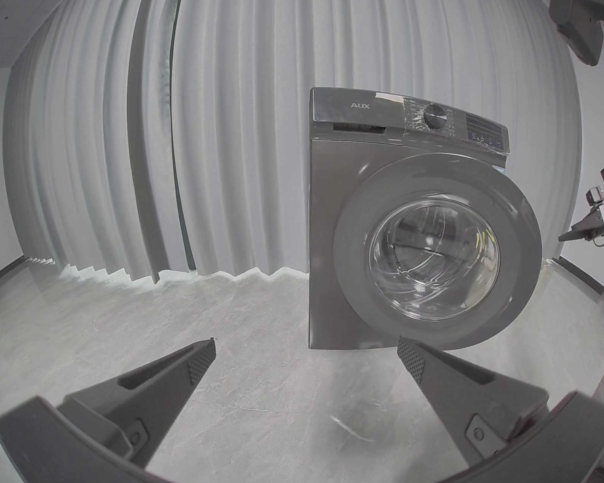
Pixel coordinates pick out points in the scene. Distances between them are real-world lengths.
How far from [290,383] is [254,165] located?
3.138ft

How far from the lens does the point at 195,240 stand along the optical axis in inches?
41.71

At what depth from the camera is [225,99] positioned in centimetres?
79.3

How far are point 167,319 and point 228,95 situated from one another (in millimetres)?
1151

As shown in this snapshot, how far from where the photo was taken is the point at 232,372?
0.60 metres

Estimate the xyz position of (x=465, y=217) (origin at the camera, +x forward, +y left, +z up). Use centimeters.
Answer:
(46.8, -48.0, 7.0)

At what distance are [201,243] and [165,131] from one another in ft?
2.14

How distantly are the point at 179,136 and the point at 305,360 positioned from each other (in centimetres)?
117.9

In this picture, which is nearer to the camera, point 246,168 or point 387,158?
point 387,158

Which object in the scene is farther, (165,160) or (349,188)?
(165,160)

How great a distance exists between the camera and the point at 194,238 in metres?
1.05

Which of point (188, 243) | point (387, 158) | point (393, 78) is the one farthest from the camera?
point (188, 243)

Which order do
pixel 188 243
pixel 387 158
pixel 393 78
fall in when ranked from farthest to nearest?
pixel 188 243, pixel 393 78, pixel 387 158

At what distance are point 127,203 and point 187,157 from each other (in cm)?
41.6

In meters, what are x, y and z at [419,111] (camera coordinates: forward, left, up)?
(0.366, -0.276, 0.308)

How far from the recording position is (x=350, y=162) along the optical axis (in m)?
0.43

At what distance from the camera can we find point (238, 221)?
1076 mm

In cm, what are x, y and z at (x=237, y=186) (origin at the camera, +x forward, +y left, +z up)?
(100.3, 34.4, 29.4)

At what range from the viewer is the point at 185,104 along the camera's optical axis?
30.53 inches

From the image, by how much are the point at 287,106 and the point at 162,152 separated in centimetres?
68.3

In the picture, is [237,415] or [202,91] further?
[202,91]

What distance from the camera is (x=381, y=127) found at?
388 mm

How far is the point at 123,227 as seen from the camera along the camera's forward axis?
0.85 metres
